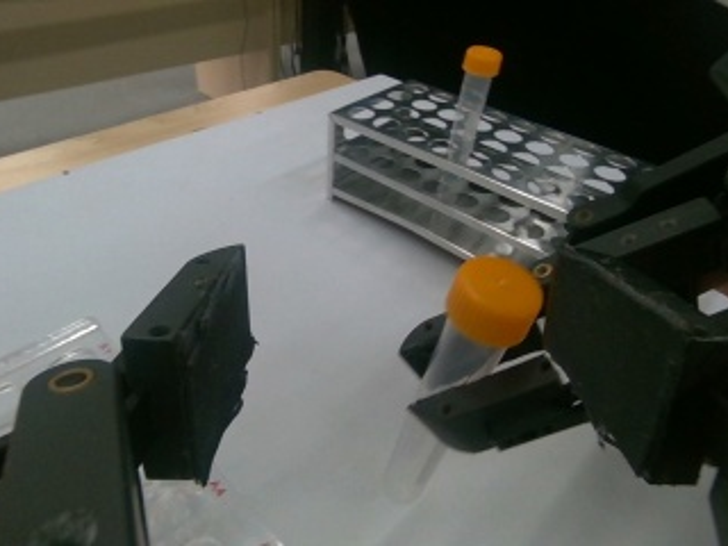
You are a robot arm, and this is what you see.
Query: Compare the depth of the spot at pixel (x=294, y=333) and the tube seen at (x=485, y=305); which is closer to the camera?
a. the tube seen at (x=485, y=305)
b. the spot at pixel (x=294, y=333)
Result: a
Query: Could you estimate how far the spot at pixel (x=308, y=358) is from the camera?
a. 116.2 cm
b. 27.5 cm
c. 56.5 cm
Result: b
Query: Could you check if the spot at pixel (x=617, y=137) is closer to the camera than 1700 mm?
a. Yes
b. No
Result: a
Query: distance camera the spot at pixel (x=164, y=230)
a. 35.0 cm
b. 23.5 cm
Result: a
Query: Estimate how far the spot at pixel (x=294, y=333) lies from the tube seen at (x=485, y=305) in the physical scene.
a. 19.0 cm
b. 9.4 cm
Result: a
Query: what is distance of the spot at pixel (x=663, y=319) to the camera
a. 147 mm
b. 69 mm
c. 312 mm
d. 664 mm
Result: b
